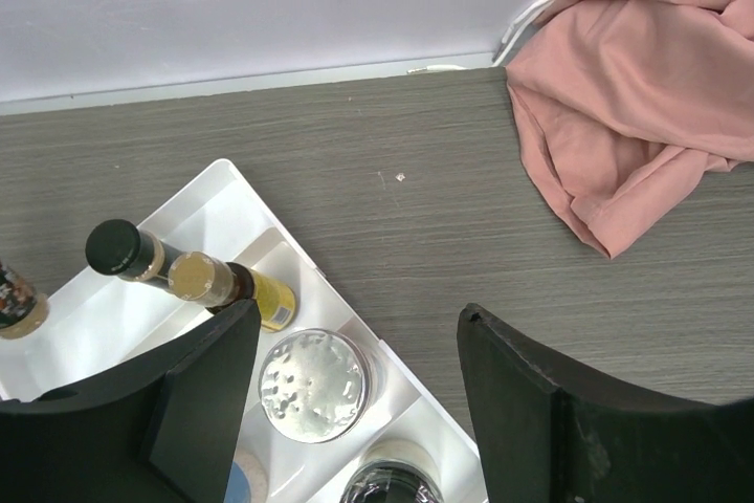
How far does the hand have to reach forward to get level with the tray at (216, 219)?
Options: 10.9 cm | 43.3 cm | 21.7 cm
21.7 cm
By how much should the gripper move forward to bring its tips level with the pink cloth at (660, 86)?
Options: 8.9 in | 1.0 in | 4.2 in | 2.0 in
8.9 in
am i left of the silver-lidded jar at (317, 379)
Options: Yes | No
No
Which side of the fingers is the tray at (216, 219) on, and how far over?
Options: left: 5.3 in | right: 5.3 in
left: 5.3 in
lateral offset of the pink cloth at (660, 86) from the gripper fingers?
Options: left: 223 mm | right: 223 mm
right: 223 mm
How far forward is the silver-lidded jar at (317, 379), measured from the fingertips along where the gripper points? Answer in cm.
1.8 cm
